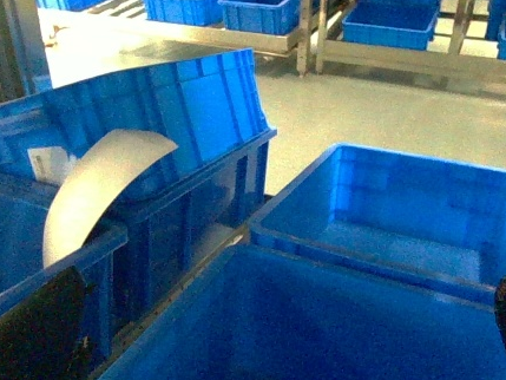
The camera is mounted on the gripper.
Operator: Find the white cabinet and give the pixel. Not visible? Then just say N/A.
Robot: N/A
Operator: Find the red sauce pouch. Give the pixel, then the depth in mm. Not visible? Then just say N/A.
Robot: N/A
